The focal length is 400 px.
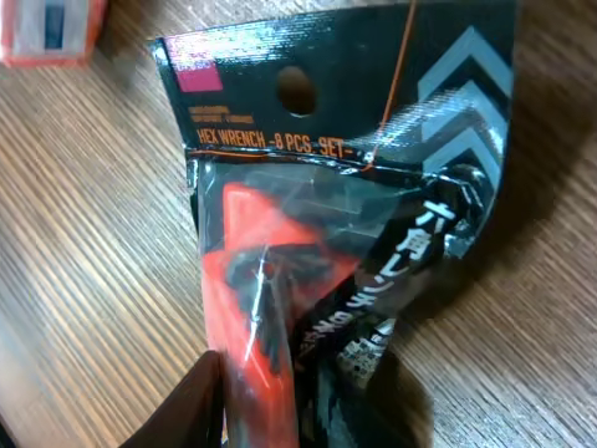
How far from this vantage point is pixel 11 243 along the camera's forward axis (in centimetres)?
18.1

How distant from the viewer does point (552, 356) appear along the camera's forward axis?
3.18 inches

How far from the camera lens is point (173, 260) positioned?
0.127 meters

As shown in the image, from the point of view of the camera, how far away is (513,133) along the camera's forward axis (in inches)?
2.92

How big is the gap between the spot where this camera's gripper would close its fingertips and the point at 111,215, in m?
0.082

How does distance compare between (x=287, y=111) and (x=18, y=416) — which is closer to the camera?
(x=287, y=111)

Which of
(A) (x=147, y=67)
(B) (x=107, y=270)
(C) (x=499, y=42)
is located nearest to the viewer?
(C) (x=499, y=42)

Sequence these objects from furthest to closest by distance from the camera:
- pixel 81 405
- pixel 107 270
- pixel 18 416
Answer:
pixel 18 416
pixel 81 405
pixel 107 270

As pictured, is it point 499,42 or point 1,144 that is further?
point 1,144

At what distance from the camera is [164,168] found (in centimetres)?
11.9

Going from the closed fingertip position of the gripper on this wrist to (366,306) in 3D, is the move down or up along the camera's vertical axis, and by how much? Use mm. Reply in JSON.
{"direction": "up", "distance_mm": 18}

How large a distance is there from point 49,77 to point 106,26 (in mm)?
37

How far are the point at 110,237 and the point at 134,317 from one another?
0.032m

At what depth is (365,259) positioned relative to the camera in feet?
0.254

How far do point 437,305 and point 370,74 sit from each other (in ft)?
0.168

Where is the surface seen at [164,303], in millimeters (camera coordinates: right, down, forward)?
(-46, 27, 135)

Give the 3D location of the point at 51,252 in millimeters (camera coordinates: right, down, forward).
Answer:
(-105, 12, 165)

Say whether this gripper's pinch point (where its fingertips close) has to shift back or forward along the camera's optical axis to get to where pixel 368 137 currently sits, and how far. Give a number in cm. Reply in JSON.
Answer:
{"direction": "back", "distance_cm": 2.3}

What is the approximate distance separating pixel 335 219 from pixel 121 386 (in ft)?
0.450

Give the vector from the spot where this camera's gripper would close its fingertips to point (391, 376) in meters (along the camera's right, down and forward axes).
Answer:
(0.029, 0.002, 0.005)

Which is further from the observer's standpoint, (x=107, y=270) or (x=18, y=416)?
(x=18, y=416)

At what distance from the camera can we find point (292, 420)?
8.1 centimetres

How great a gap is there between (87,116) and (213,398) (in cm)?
10.4

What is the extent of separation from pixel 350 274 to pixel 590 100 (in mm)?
49

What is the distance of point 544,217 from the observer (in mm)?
75

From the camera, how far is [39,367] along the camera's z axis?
0.200 m

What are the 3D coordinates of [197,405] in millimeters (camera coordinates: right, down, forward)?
(-17, 30, 66)
